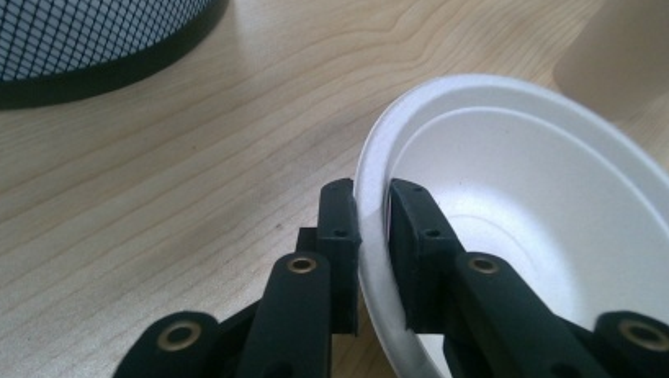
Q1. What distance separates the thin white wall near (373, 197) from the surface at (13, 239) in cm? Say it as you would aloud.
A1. twelve centimetres

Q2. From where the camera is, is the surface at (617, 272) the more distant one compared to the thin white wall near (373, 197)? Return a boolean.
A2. true

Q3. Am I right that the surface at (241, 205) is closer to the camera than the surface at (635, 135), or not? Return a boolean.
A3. true

